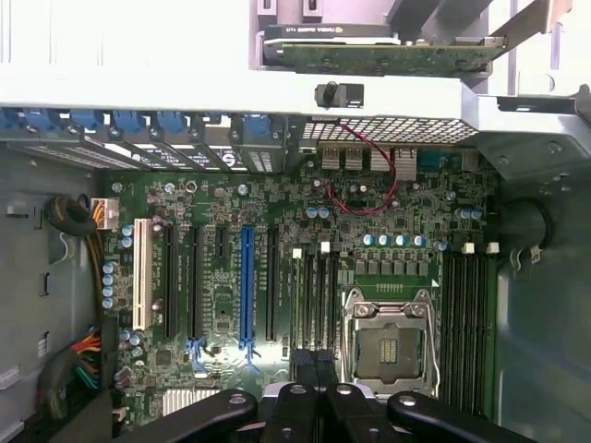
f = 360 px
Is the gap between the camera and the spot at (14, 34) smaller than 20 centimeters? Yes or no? no
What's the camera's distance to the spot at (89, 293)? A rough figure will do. 29 centimeters
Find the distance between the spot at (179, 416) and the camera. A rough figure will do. 8 centimeters
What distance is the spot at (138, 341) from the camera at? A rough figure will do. 29 centimeters
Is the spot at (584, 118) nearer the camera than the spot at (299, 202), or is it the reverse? the spot at (584, 118)
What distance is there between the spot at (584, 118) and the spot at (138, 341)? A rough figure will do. 32 centimeters
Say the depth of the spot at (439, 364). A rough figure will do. 30 centimeters
